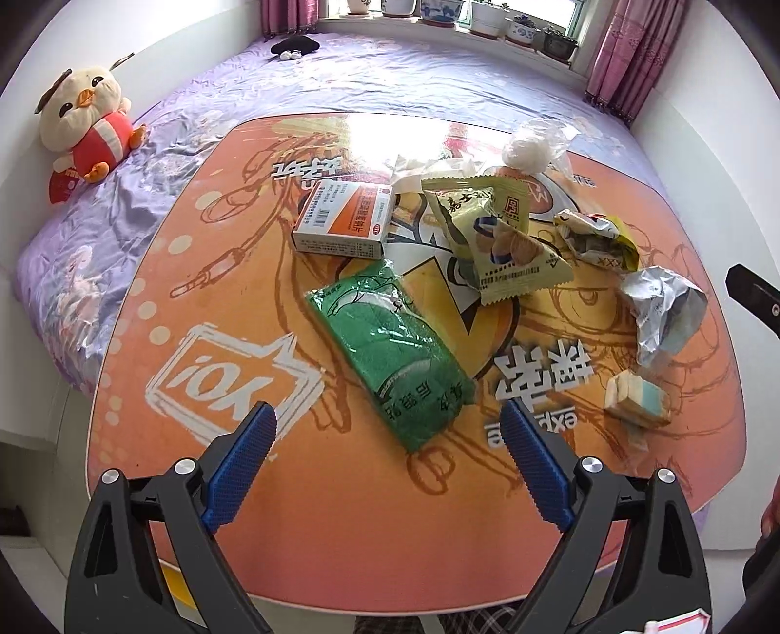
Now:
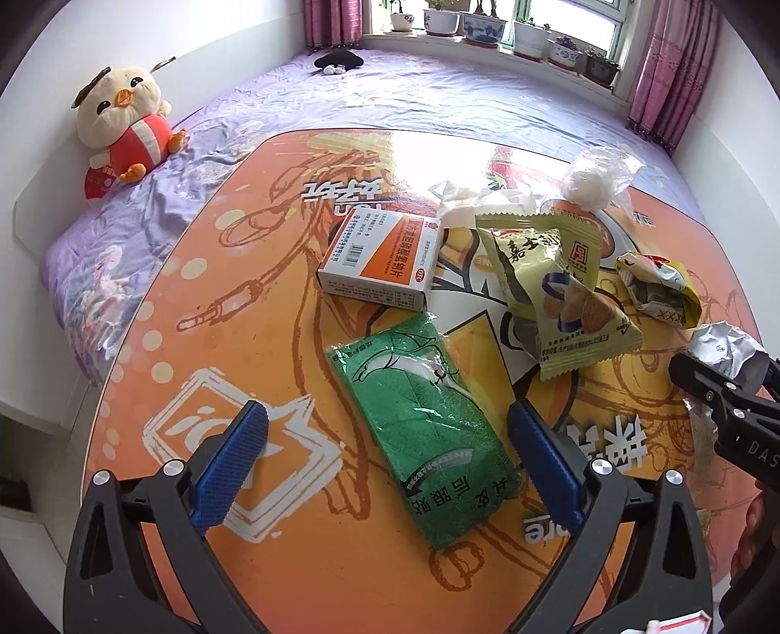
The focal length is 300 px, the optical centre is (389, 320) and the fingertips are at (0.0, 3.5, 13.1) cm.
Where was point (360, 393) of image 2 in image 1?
[334, 324]
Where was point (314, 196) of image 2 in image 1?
[283, 175]
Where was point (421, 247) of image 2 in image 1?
[377, 207]
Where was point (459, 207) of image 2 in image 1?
[408, 175]
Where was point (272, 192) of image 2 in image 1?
[244, 174]
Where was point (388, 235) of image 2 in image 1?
[349, 200]
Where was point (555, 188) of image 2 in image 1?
[497, 156]
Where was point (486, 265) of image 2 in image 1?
[433, 221]
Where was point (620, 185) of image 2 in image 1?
[558, 150]
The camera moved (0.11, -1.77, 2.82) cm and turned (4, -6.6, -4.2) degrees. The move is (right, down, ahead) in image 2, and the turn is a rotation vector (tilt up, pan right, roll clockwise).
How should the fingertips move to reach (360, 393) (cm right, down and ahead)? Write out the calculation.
Same point in image 1: (334, 324)
Lens distortion: small
With the camera's turn undone = (334, 324) rotated by (-4, 6.6, 4.2) degrees = (368, 342)
Disparity in y = 342 - 393 = -51 px
Pixels from centre = 342 - 320 = 22 px
Depth = (focal length × move down - pixels from centre × move ahead) / disparity = (300 × (-1.77) - 22 × 2.82) / (-51) = (-531 - 62.04) / (-51) = -593.04 / (-51) = 11.6 cm
Right of the camera = (x - centre x) × depth / focal length = (360 - 389) × 11.6 / 300 = -1.1 cm
Down from the camera = (y - centre y) × depth / focal length = (393 - 320) × 11.6 / 300 = 2.8 cm
Offset = (right, down, depth) - fingertips = (-1.1, 2.8, 11.6) - (0.0, 3.5, 13.1) = (-1.1, -0.7, -1.5) cm
Between the fingers? yes
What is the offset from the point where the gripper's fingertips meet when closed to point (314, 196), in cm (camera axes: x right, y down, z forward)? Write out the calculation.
Same point in image 1: (283, 175)
Lens distortion: too large to triangulate
Depth ≈ 18.5 cm
Right of the camera ≈ -5.0 cm
Down from the camera ≈ -8.3 cm
Offset = (right, down, depth) - fingertips = (-5.0, -8.3, 18.5) - (0.0, 3.5, 13.1) = (-5.0, -11.8, 5.4) cm
Between the fingers? no
